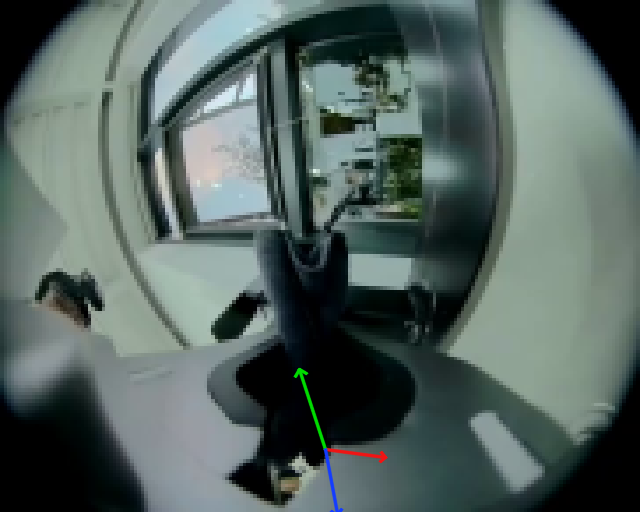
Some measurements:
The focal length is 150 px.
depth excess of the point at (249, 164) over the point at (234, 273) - 13.7 cm
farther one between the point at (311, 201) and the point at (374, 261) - the point at (311, 201)
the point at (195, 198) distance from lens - 72.6 cm
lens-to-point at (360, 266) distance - 37.7 cm
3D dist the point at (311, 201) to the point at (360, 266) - 30.8 cm
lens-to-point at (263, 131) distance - 40.3 cm
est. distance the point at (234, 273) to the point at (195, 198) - 70.5 cm
